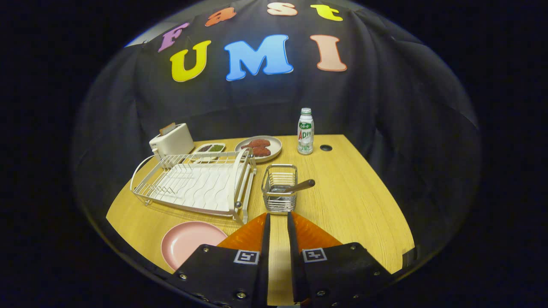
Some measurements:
> The wooden table at [356, 205] or pixel [213, 187], farther from camera?
A: pixel [213, 187]
B: the wooden table at [356, 205]
A
> The bottle at [305, 132] or the dish rack at [197, 183], farther from camera?
A: the bottle
B: the dish rack
A
> The pink plate at [190, 244] or the toaster at [172, 140], farther from camera?
A: the toaster
B: the pink plate
A
> Pixel [397, 185] or pixel [377, 214], farther from camera?
A: pixel [397, 185]
B: pixel [377, 214]
A
> Pixel [321, 188] or pixel [235, 224], farther from camera?
A: pixel [235, 224]
B: pixel [321, 188]
B
> Pixel [207, 154] or pixel [336, 78], farther from camera?
A: pixel [336, 78]
B: pixel [207, 154]
A
